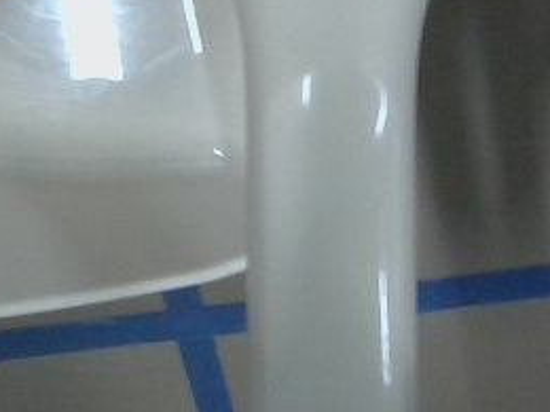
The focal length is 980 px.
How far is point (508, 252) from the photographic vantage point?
233mm

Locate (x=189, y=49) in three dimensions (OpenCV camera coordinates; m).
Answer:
(-0.018, -0.033, 0.206)

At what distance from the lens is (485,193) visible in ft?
0.738

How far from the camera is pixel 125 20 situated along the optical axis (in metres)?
0.206

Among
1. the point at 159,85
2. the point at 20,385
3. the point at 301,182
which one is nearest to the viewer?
the point at 301,182

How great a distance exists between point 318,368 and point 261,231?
21 mm

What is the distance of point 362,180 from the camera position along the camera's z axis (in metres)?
0.137

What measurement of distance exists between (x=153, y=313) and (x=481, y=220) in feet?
0.274

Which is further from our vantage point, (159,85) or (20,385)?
(20,385)

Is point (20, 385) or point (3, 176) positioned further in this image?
point (20, 385)

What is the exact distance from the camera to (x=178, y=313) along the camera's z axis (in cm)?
24.6

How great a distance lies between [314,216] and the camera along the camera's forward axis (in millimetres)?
137

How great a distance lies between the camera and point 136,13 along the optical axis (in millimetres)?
204

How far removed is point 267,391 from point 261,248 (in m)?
0.020

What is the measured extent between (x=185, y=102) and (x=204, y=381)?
82mm

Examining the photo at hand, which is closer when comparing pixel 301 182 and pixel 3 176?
pixel 301 182

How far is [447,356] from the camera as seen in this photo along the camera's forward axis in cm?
25.0

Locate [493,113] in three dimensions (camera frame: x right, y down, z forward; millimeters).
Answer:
(48, -20, 214)

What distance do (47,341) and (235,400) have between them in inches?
2.02

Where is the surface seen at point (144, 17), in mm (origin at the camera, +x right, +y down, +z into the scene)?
(-27, -40, 205)

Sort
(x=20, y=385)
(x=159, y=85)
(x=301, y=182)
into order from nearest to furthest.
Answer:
(x=301, y=182) < (x=159, y=85) < (x=20, y=385)

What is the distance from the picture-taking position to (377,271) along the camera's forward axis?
13.9 cm

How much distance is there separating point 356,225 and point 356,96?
0.059 ft
